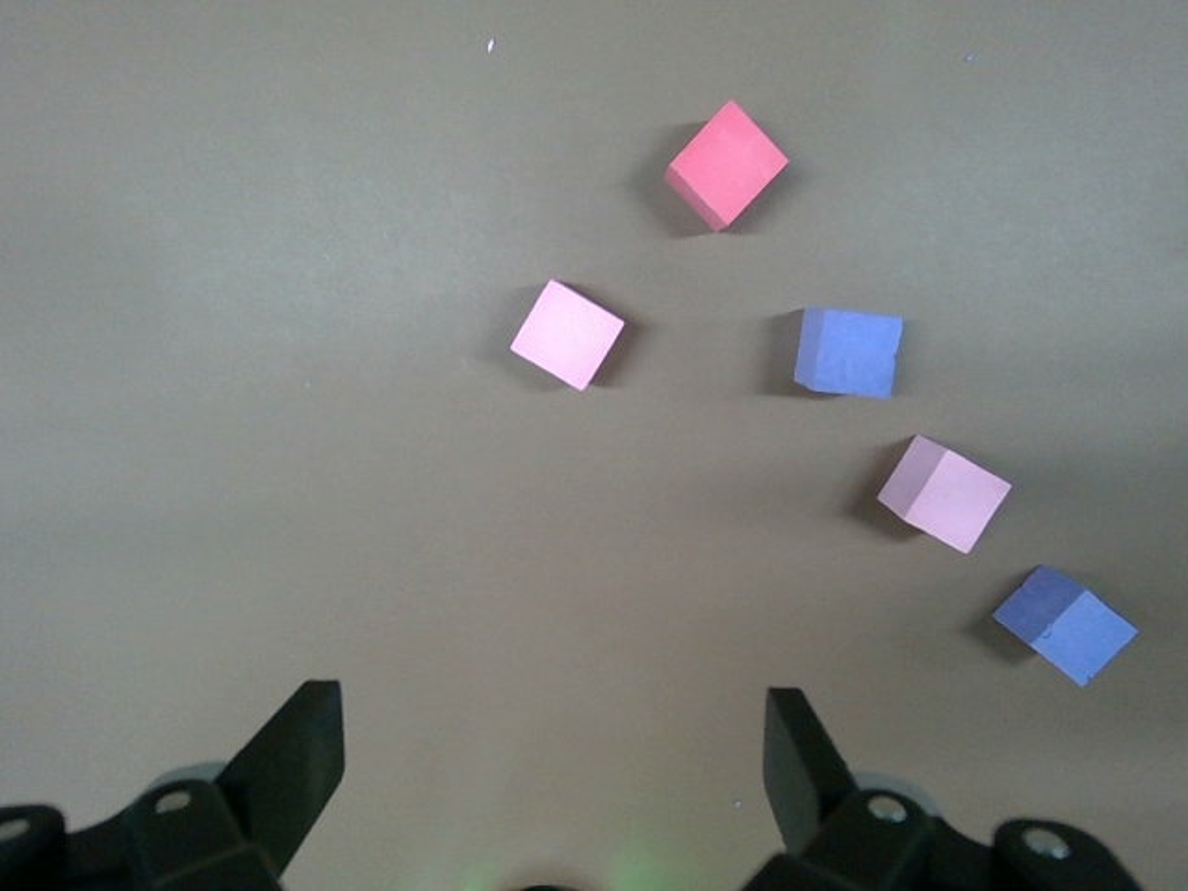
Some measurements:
- width of the pale pink cube @ (x=567, y=335): 64 millimeters
- real distance the purple block @ (x=1053, y=613) to the pale pink cube @ (x=567, y=335): 446 millimeters
